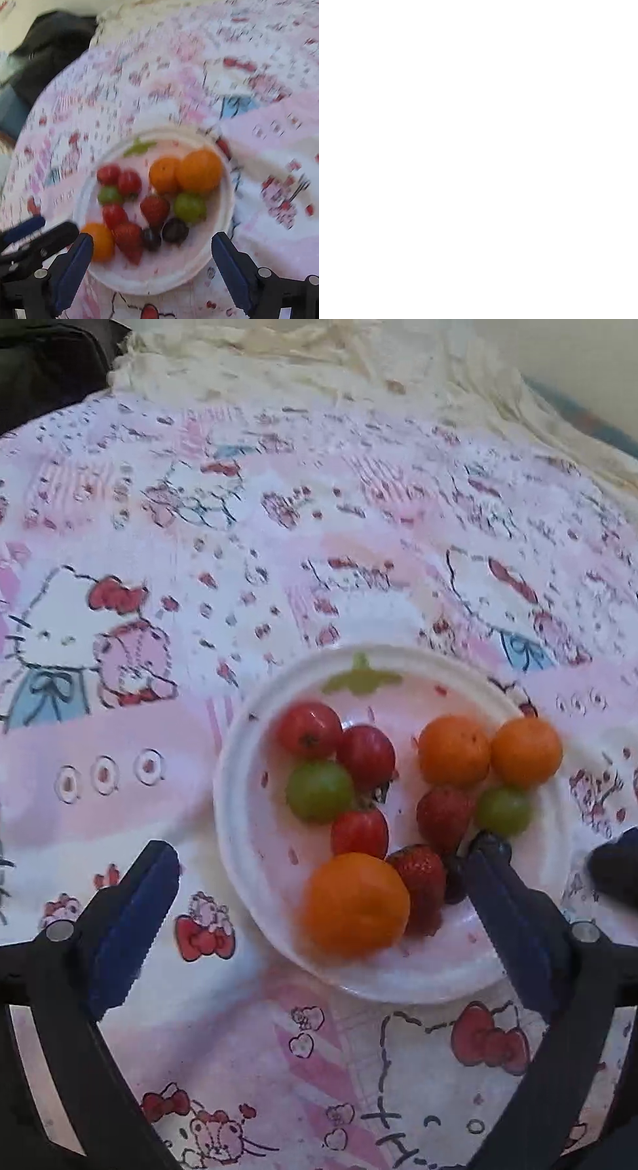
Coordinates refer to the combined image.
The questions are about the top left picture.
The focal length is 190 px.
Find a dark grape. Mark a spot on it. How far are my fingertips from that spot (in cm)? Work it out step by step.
Where the fingertips would meet: pixel (153, 237), depth ≈ 12.9 cm
Dark grape: pixel (174, 230), depth ≈ 17.5 cm
Ahead = object depth − fingertip depth = 17.5 − 12.9 = 4.6 cm
Right of the fingertips ≈ 2.1 cm
Down from the fingertips ≈ 0.6 cm
Straight-line distance = √(ahead² + right² + down²) = √(4.6² + 2.1² + 0.6²) = 5.1 cm
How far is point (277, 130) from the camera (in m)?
0.157
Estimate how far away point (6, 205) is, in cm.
34.6
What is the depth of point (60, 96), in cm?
43.8
